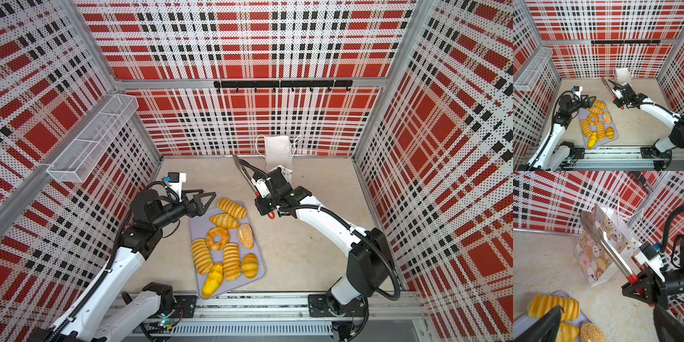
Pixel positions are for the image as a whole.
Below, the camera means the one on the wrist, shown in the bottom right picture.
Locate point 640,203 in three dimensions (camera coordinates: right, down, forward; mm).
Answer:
(343, -404, 760)

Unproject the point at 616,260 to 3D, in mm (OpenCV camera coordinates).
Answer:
(45, 10, 234)

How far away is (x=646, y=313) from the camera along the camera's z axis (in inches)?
19.73

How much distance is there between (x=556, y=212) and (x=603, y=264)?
1.253ft

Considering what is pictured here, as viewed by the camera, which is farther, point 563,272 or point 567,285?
point 563,272

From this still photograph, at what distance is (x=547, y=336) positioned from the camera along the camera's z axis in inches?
3.38

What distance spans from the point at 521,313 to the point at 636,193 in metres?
0.84

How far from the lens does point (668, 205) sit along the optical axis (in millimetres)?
646

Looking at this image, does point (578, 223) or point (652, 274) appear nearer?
point (652, 274)

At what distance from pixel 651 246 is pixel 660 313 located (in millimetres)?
156

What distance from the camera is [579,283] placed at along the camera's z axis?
1.433ft

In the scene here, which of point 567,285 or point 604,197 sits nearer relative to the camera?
point 567,285

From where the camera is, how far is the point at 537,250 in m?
0.44

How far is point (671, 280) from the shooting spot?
21.4 centimetres

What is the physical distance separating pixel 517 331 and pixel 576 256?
325 millimetres

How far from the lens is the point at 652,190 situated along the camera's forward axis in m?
0.67

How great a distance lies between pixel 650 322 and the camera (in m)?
0.48
